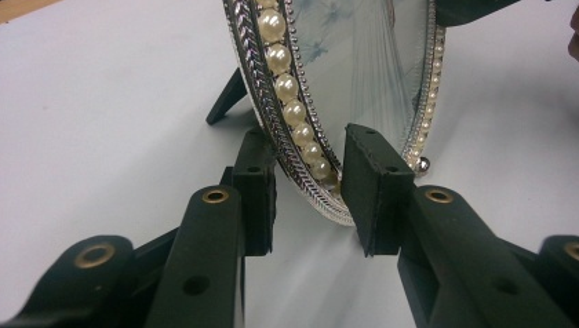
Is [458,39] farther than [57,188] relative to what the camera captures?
Yes

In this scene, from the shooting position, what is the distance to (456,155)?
188 mm

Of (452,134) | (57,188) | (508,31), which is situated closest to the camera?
(57,188)

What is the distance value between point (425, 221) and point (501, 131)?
0.592ft

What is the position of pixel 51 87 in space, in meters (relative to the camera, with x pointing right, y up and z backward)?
(-0.172, 0.055, -0.215)

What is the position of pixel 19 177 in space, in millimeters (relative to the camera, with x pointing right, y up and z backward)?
(-152, -7, -168)

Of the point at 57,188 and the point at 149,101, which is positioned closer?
the point at 57,188

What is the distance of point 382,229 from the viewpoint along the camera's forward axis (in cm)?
8.0

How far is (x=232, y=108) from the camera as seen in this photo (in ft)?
0.682

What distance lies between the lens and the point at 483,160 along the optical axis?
0.186 meters

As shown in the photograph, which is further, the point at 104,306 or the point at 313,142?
the point at 313,142

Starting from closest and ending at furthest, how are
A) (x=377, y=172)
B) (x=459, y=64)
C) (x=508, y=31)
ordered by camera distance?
(x=377, y=172) → (x=459, y=64) → (x=508, y=31)

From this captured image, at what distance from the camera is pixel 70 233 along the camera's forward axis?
0.489ft

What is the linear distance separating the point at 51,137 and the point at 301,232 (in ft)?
0.548

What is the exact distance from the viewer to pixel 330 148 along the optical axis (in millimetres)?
97

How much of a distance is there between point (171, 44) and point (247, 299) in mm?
218

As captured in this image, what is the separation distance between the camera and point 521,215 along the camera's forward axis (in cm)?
16.2

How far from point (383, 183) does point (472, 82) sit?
212mm

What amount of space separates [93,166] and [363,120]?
15.6 cm

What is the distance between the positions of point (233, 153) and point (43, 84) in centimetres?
15.8

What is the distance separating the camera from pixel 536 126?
206 mm

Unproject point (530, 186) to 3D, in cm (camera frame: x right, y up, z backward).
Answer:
(14.2, -1.3, -17.5)

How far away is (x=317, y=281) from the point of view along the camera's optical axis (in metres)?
0.138
